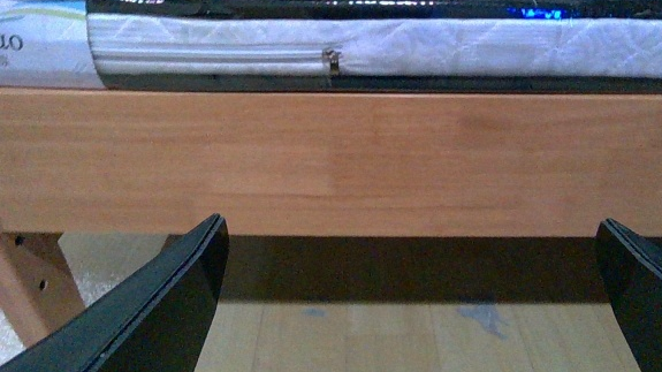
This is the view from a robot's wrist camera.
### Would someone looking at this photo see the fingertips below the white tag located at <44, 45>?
yes

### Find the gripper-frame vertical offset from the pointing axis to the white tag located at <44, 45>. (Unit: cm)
6 centimetres down

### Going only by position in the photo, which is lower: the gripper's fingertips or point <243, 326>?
point <243, 326>

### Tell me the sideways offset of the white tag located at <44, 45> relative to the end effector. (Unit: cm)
28 centimetres left

